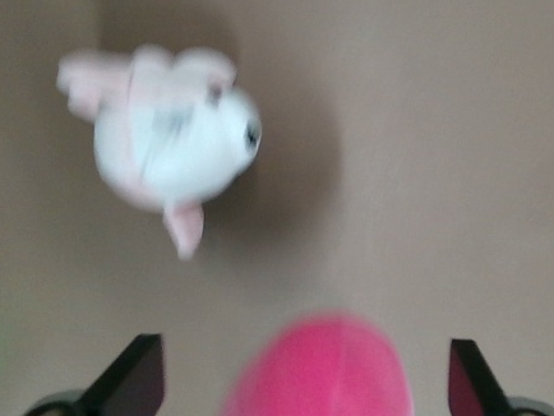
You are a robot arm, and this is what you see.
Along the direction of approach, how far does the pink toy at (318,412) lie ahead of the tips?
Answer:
Approximately 6.3 inches.
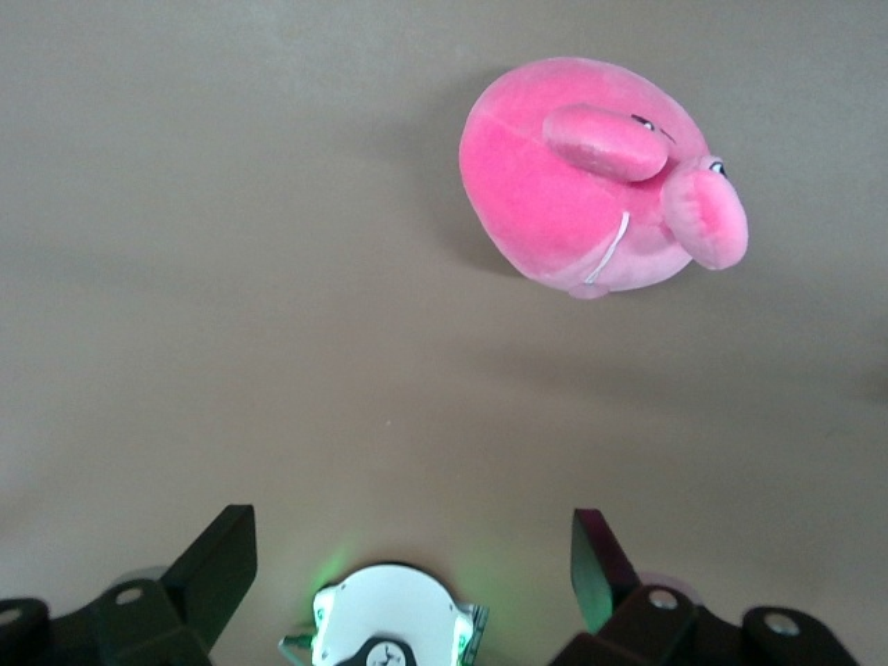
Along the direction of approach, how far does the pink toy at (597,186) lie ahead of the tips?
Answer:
Approximately 6.0 inches.
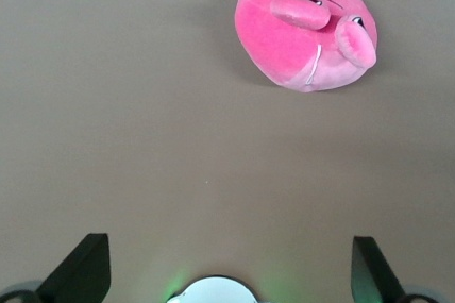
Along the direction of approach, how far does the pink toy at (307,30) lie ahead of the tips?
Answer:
Approximately 12.0 inches.
